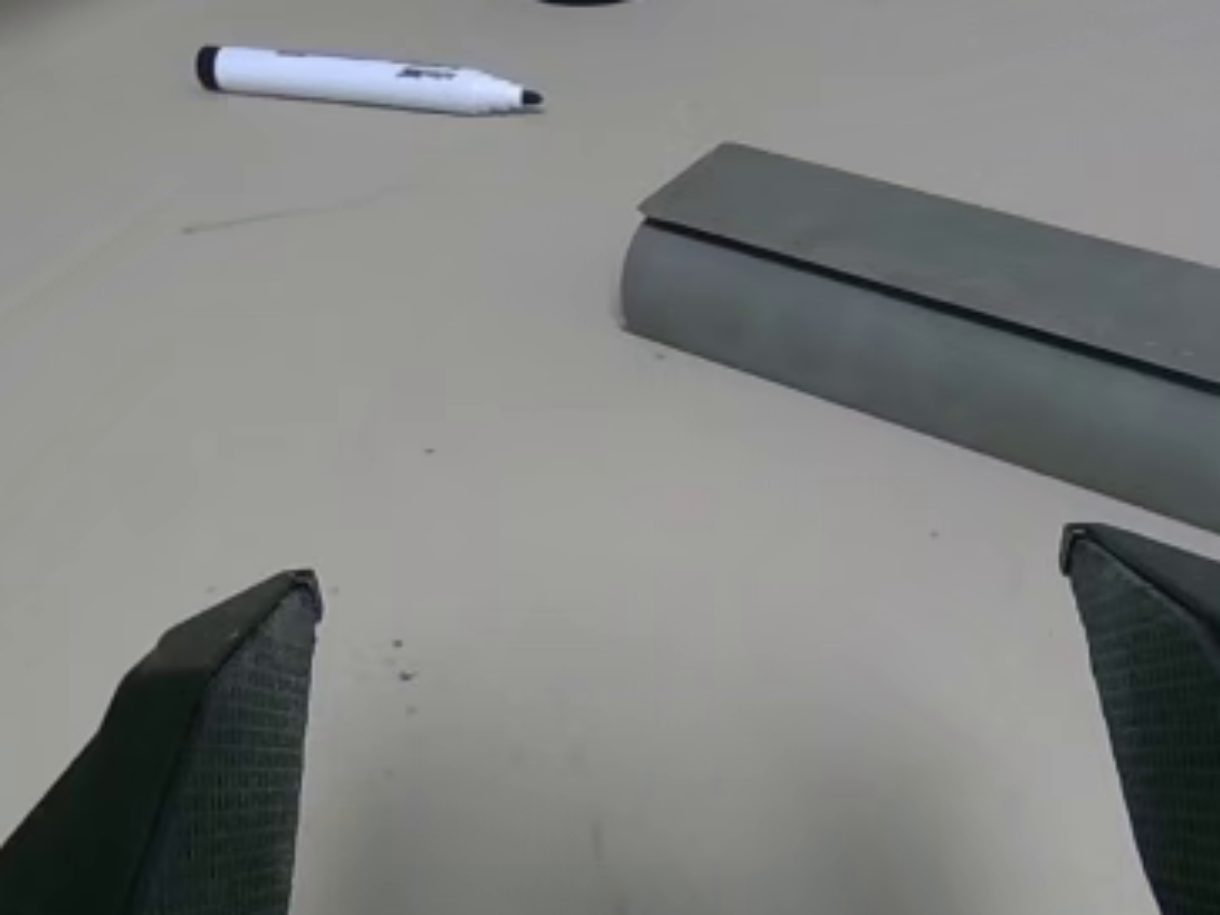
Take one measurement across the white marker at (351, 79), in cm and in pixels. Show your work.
Physical size ≈ 11.3 cm
Opposite edges: (198, 65), (541, 98)
Size in the image = √((541 − 198)² + (98 − 65)²) = 345 px
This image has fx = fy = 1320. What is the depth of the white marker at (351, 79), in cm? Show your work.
Distance from the camera = focal length × physical size ÷ size in the image = 1320 × 11.3 ÷ 345 = 43.2 cm
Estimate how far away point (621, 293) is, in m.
0.337
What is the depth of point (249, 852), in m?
0.106
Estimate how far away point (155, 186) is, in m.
0.383
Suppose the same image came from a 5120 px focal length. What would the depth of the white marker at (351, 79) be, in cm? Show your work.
Distance from the camera = focal length × physical size ÷ size in the image = 5120 × 11.3 ÷ 345 = 167.7 cm
